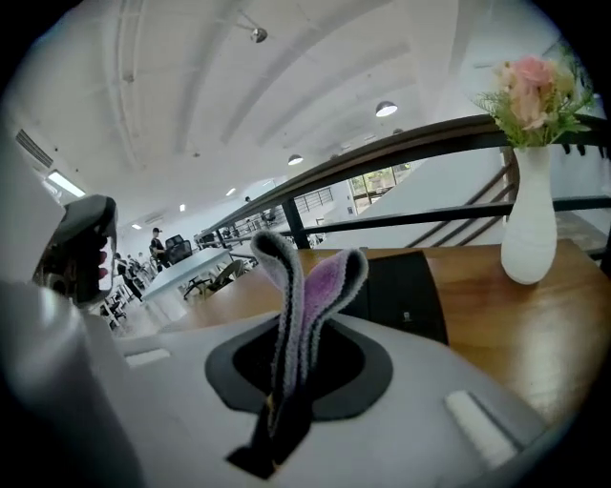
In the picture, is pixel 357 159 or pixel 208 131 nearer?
pixel 357 159

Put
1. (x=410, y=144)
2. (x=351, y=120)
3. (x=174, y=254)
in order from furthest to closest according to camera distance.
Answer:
1. (x=351, y=120)
2. (x=174, y=254)
3. (x=410, y=144)

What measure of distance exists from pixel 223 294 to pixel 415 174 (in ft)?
7.203

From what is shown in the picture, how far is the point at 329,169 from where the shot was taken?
45.3cm

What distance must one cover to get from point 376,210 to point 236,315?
2022 mm

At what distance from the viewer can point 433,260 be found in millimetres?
264

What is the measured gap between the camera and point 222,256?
1.209 m

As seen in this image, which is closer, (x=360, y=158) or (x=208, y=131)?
(x=360, y=158)

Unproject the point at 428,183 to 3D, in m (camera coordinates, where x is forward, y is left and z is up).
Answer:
(1.354, -1.505, 0.714)

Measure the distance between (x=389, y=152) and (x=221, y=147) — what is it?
5825mm

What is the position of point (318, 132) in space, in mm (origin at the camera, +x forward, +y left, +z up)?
(4873, -588, 4367)

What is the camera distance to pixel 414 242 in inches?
62.18

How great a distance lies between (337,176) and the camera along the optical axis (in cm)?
45.7

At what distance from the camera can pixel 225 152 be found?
4460 millimetres

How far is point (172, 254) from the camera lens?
2352mm

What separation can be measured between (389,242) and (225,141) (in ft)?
18.634

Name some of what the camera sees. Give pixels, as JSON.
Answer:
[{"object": "cloth", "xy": [307, 291]}, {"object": "vase", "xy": [527, 230]}, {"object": "telephone", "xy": [406, 291]}]

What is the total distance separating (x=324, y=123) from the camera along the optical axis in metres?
4.392
